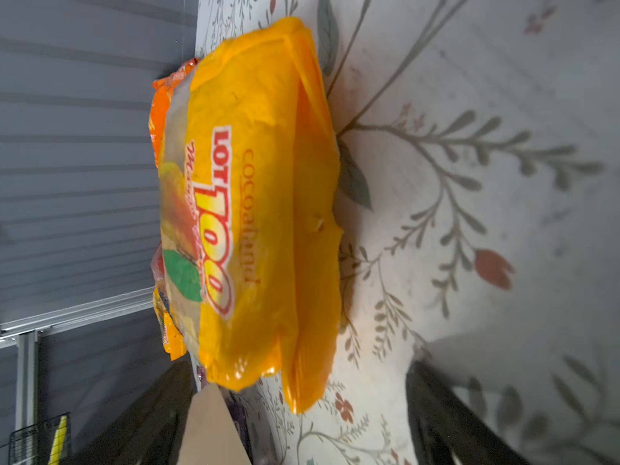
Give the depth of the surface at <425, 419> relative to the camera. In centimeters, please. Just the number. 8.7
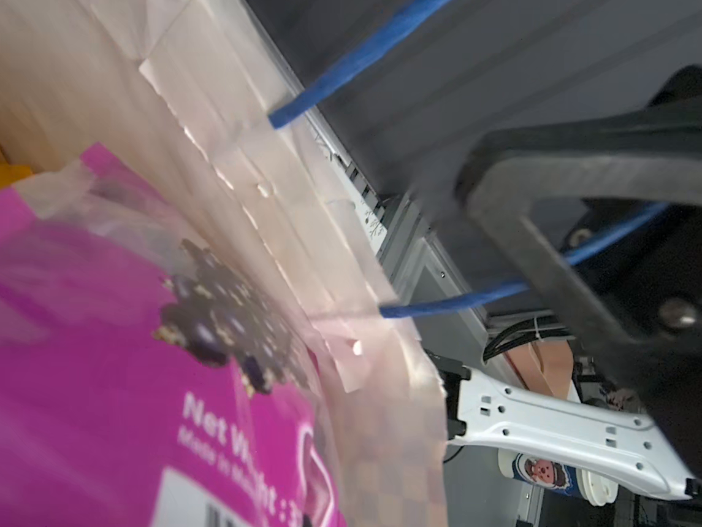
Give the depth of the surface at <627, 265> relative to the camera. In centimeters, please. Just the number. 13.5
